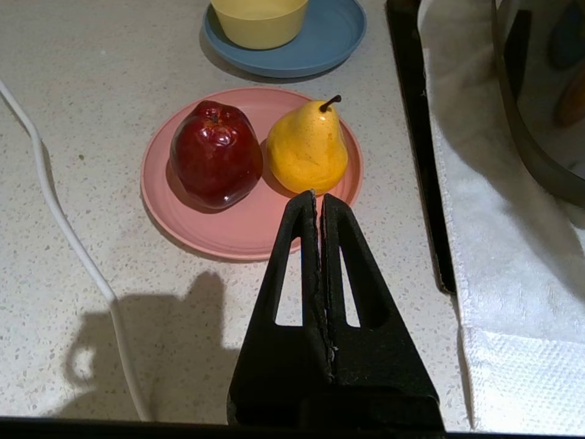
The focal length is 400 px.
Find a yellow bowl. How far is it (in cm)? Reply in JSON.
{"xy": [261, 23], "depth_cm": 43.2}
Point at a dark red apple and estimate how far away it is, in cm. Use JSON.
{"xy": [215, 147], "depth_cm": 27.8}
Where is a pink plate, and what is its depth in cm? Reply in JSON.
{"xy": [231, 233], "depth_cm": 32.3}
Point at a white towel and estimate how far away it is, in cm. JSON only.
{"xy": [559, 272], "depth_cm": 31.3}
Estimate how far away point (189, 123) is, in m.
0.279
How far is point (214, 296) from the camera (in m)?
0.300
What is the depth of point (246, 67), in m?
0.426
